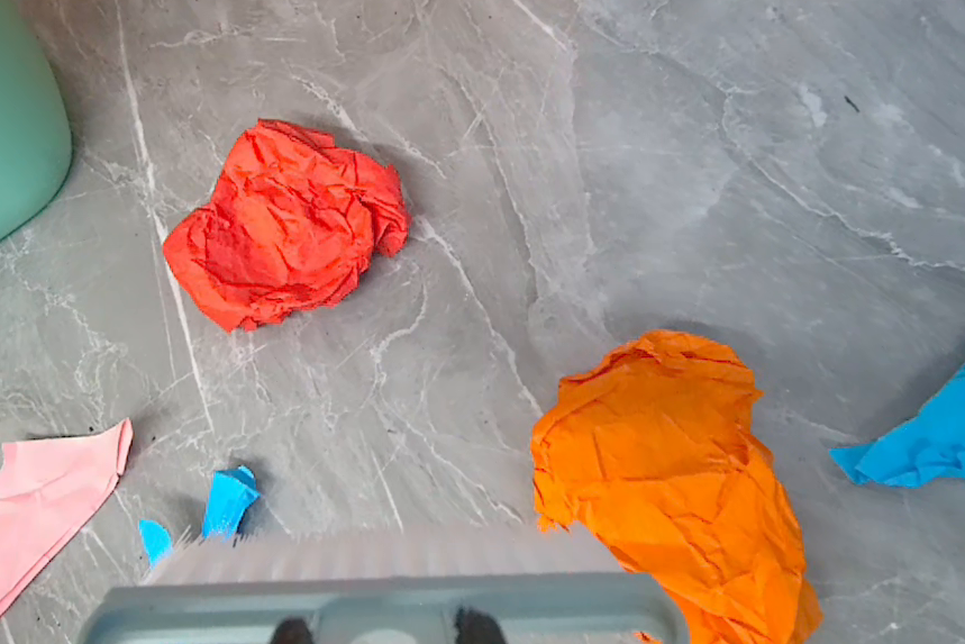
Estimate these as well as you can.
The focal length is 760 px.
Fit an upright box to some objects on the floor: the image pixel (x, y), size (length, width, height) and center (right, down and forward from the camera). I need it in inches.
orange crumpled paper: [293, 219], [4.1, 3.5, 1.3], [-3.8, -1.7, 14.4] in

